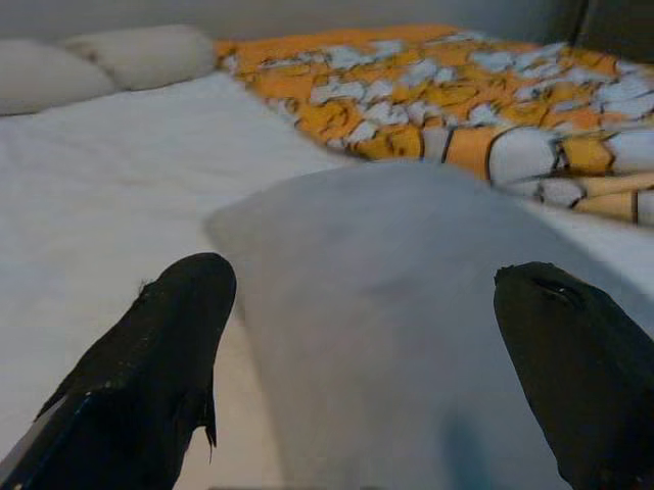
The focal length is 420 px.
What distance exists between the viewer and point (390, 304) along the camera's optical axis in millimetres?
209

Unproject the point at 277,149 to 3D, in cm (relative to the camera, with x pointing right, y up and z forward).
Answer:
(-8.8, 16.0, 68.1)

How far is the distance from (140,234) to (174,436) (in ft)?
1.551

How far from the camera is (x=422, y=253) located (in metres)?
0.236

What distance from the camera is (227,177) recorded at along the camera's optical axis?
1.999 ft

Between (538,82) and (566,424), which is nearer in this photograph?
(566,424)

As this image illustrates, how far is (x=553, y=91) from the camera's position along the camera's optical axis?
2.782 ft

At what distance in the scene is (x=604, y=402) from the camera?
0.215ft

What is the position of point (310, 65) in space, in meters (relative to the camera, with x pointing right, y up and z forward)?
(-0.051, 0.435, 0.996)

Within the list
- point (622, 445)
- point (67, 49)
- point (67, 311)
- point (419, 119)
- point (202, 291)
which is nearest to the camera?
point (622, 445)

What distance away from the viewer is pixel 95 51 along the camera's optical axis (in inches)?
35.11

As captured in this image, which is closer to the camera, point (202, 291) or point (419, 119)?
point (202, 291)

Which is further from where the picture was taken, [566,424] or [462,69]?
[462,69]

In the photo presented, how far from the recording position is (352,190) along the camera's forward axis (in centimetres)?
30.4

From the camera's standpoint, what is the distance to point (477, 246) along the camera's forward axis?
24.9cm

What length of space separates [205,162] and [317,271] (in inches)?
18.24

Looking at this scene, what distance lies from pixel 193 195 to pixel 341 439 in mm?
465

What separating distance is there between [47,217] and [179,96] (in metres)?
0.451

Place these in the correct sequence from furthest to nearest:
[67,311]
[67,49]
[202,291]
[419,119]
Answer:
[67,49] → [419,119] → [67,311] → [202,291]

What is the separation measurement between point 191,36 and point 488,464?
1076 mm

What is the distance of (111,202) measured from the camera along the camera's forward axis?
1.812 feet

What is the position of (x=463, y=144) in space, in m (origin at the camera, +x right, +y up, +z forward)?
(0.171, 0.134, 0.541)

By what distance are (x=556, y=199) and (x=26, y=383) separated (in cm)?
58.7
